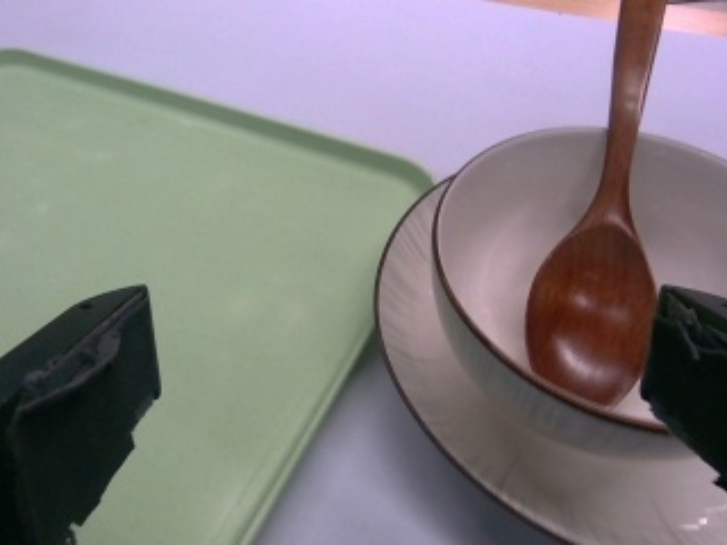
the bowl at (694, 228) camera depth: 17.9 centimeters
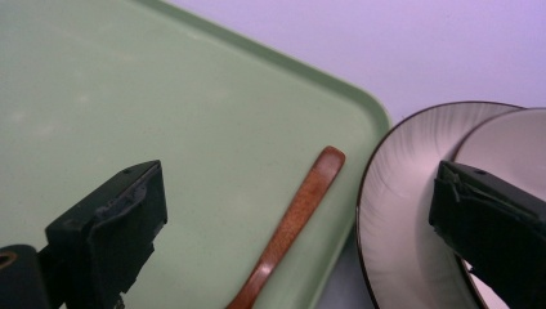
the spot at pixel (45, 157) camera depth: 17.9 centimeters
